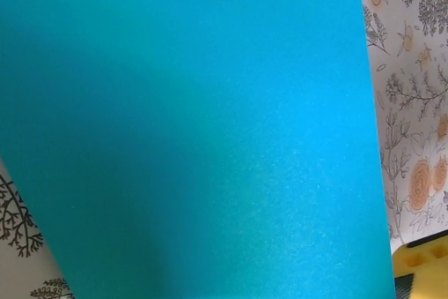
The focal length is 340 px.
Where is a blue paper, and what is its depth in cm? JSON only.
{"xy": [183, 129], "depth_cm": 9.2}
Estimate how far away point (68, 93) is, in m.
0.08
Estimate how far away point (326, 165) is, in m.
0.10
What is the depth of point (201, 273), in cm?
10.3
